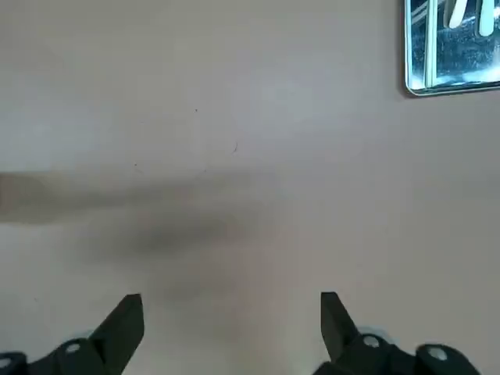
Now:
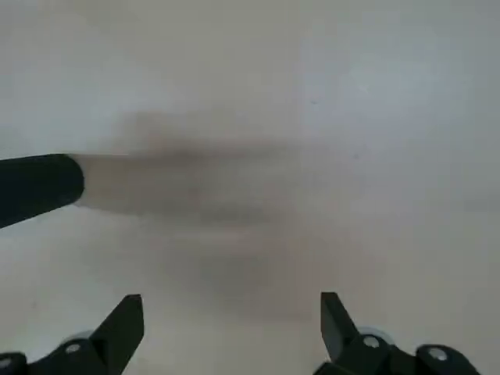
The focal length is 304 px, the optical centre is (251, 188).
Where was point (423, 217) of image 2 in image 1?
[290, 195]
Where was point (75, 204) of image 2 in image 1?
out of view
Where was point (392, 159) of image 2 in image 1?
[260, 151]
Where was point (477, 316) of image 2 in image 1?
[341, 268]
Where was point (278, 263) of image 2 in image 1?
[182, 249]
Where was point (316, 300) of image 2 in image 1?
[218, 276]
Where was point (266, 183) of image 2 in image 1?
[163, 180]
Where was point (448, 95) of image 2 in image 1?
[293, 99]
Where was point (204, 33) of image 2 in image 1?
[96, 58]
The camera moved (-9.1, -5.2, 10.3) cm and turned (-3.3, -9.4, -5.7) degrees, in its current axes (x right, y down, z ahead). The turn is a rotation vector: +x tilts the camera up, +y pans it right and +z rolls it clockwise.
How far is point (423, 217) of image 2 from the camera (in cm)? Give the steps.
Match in image 1: (290, 195)
Lens distortion: small
Without the rotation = (290, 195) rotated by (3.3, 9.4, 5.7) degrees = (342, 184)
Disparity in x = 342 - 423 = -81 px
Pixels from centre = 342 - 251 = 91 px
Depth = (focal length * move right - pixels from centre * move ahead) / disparity = (304 * (-9.1) - 91 * 10.3) / (-81) = (-2766.4 - 937.3) / (-81) = -3703.7 / (-81) = 45.7 cm
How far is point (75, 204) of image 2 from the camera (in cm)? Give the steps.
Match in image 1: out of view, so can't triangulate
Depth by eye ~ 57.1 cm
